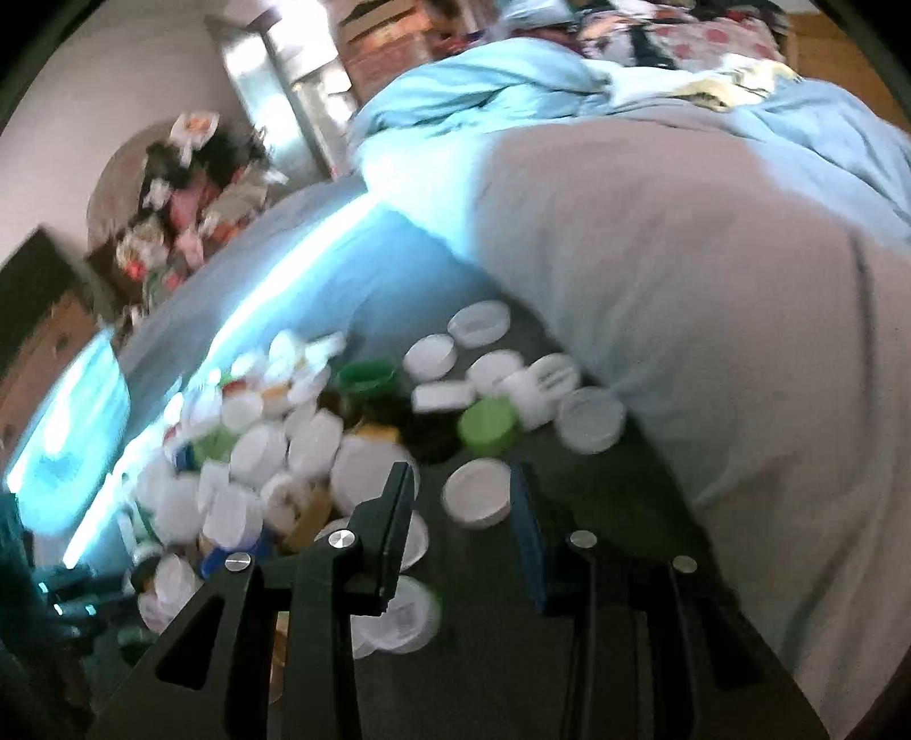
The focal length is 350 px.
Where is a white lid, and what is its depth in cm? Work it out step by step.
Position in the image: (477, 500)
Edges: (474, 529), (477, 459)
Apparent size = sqrt((477 - 474)^2 + (529 - 459)^2) = 70 px
Physical size ≈ 3.3 cm
Distance from the camera = focal length * physical size / apparent size = 350 * 3.3 / 70 = 16.5 cm
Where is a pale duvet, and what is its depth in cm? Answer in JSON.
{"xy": [712, 313], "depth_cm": 9.8}
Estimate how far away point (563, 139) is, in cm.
24.2
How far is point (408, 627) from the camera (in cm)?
11.0
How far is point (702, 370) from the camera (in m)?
0.099
